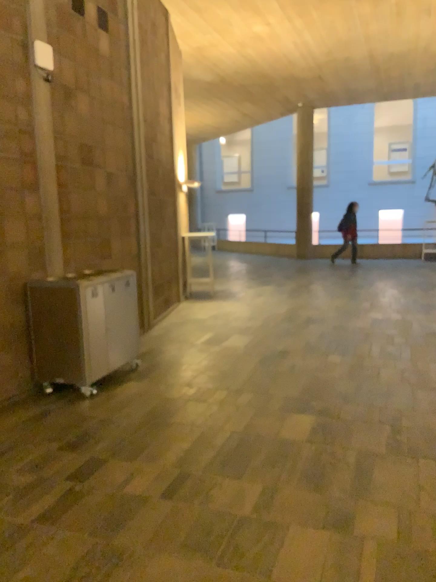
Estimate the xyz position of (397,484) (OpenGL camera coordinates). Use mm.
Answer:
(1015, -1122, -2756)

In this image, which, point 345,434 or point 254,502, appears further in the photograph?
point 345,434

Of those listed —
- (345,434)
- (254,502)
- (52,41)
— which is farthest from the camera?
(52,41)

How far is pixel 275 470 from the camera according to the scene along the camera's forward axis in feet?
9.59

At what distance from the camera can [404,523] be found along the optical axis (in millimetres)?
2428

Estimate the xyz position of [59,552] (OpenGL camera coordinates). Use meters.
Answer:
(-0.74, -1.24, -2.28)

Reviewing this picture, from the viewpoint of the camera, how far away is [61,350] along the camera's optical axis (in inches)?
169

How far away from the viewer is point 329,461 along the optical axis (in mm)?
3020

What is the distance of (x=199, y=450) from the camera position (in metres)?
3.20

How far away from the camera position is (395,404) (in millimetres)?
3850

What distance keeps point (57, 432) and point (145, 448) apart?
2.42 feet

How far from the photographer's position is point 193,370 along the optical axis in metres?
4.77

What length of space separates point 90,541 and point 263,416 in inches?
66.4

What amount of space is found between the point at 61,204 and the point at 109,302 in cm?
105

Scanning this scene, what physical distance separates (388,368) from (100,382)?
273 centimetres

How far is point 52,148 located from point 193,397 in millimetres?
2608

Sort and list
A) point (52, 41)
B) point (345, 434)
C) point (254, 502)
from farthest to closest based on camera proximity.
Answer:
point (52, 41) → point (345, 434) → point (254, 502)

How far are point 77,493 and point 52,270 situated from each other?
7.78 ft

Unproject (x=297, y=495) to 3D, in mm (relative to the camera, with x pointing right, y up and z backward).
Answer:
(437, -1145, -2662)

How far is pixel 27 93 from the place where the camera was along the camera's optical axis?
426cm

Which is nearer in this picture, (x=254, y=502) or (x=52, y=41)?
(x=254, y=502)

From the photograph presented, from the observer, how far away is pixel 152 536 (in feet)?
7.74
